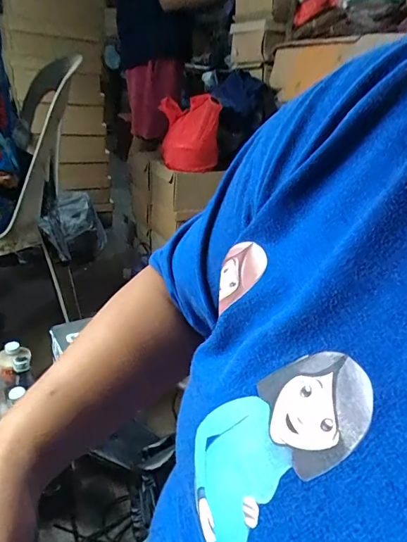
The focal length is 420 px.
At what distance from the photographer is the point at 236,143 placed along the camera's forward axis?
1.169 meters

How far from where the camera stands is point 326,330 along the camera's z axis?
0.570ft

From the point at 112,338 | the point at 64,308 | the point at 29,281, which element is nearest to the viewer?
the point at 112,338

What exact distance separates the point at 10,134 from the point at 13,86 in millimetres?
823

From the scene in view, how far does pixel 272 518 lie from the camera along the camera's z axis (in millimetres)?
147

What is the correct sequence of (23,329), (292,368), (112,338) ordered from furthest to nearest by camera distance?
1. (23,329)
2. (112,338)
3. (292,368)

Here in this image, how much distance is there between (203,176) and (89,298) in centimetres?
80.5

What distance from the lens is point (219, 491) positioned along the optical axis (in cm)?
16.4

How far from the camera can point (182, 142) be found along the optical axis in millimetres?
1055

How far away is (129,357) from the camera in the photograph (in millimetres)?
310

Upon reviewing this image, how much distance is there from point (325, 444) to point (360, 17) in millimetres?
1154

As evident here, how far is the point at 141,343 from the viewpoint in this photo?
0.319 m

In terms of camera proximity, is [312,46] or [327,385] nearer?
[327,385]

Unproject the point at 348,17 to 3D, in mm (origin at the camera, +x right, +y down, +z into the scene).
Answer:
(359, -629, 1035)

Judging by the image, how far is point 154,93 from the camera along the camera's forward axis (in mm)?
1473

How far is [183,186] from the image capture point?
3.621ft

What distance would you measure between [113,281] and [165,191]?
74.6 cm

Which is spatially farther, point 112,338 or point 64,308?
point 64,308

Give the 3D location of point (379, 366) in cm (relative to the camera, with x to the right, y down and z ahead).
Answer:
(6.6, 3.6, 15.6)

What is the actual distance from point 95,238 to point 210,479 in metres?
1.563

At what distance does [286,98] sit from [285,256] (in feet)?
3.187

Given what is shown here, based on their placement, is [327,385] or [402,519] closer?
[402,519]

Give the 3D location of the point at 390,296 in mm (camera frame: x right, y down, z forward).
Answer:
(73, 10, 162)
